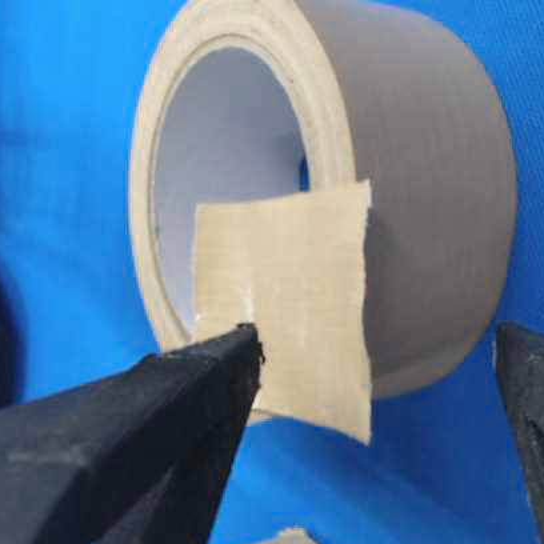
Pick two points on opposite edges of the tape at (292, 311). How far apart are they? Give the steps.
Real span ~ 4.6 cm
Opposite edges: (282, 198), (282, 415)
Span in the image = 415 - 198 = 217 px
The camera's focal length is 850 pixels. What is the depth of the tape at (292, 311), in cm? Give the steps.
Distance from the camera = focal length * real span / span in the image = 850 * 4.6 / 217 = 18.0 cm
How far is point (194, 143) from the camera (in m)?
0.229
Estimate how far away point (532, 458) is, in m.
0.132
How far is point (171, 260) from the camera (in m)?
0.231
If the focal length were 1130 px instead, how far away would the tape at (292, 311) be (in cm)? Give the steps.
Distance from the camera = focal length * real span / span in the image = 1130 * 4.6 / 217 = 24.0 cm
